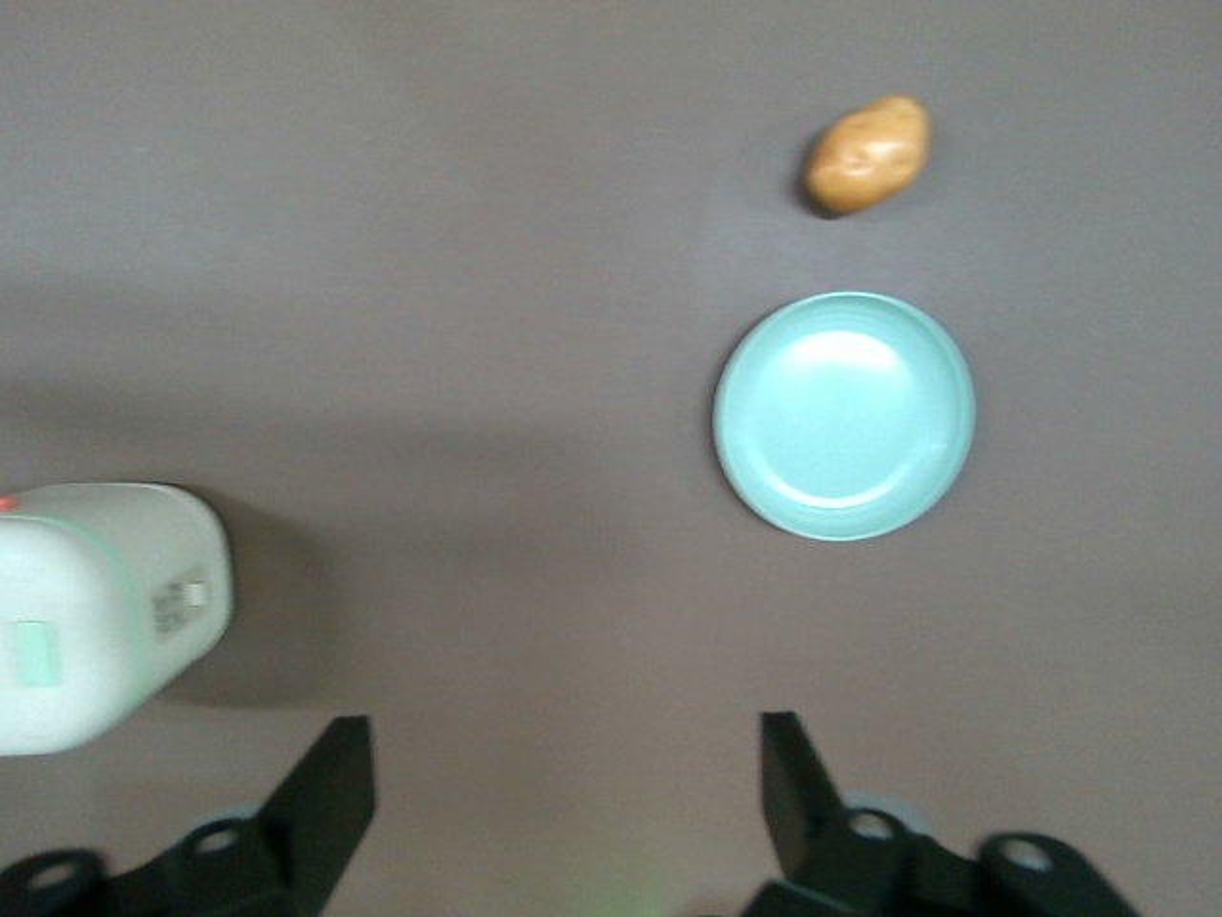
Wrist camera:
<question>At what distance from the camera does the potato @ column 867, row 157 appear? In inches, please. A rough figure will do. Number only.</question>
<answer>20</answer>
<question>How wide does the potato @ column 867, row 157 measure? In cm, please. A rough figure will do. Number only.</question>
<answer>9</answer>
